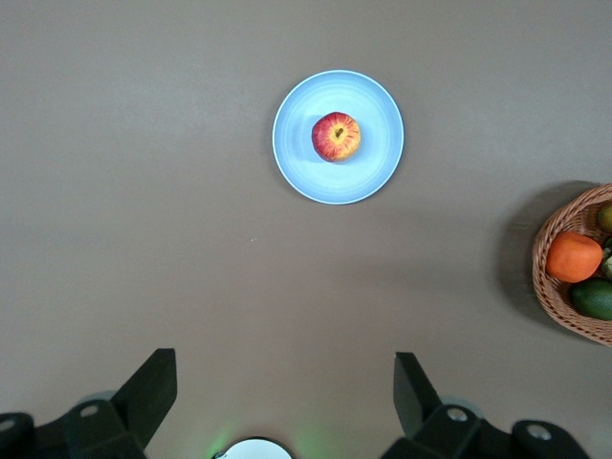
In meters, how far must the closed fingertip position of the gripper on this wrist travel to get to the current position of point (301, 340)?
0.51

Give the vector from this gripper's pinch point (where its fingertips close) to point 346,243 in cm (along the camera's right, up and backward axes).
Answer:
(7.3, 4.6, -45.8)

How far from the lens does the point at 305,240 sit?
0.62m

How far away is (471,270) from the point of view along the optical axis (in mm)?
628

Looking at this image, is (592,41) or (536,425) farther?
(592,41)

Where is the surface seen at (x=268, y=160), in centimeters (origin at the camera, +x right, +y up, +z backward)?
(-6.6, 11.8, -59.6)

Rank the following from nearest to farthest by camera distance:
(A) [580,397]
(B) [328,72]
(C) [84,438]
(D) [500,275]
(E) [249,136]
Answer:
(C) [84,438] < (B) [328,72] < (E) [249,136] < (D) [500,275] < (A) [580,397]

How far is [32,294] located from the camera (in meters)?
0.65

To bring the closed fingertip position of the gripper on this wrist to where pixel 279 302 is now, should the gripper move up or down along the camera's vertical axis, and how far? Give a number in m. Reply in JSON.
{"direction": "down", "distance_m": 0.058}

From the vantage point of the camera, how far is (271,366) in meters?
0.67

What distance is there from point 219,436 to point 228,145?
1.788 ft

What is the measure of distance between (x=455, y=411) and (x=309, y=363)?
1.951 feet

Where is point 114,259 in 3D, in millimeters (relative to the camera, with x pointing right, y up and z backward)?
(-337, -45, -638)

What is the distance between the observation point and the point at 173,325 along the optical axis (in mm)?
662

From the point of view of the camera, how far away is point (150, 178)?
607mm

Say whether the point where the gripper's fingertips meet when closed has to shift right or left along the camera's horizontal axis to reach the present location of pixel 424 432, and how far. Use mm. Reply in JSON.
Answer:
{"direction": "right", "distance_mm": 41}

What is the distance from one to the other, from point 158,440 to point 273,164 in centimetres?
57.6

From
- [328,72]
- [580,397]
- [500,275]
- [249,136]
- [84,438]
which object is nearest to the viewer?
[84,438]

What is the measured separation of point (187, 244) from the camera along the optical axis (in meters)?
0.63

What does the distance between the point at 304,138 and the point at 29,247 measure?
51.1 centimetres

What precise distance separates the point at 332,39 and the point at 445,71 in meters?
0.18

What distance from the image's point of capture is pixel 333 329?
65.5cm

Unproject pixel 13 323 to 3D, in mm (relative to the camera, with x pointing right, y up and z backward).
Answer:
(-536, -163, -667)

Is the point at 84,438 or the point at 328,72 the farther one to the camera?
the point at 328,72

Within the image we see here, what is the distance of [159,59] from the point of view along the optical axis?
56.8cm

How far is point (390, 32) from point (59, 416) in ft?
2.96
